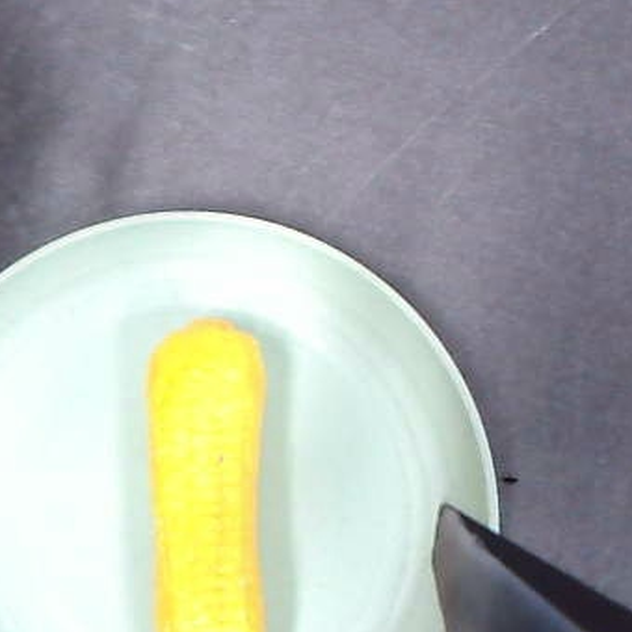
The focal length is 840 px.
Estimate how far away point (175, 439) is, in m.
0.263
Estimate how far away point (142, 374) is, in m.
0.307
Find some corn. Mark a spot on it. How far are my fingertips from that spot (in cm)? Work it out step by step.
Where the fingertips would meet: at (207, 527), depth ≈ 13.4 cm
Corn: at (207, 367), depth ≈ 26.8 cm
Ahead = object depth − fingertip depth = 26.8 − 13.4 = 13.4 cm
Right of the fingertips ≈ 0.0 cm
Down from the fingertips ≈ -2.5 cm
Distance = √(ahead² + right² + down²) = √(13.4² + 0.0² + (-2.5)²) = 13.6 cm
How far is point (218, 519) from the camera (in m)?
0.256
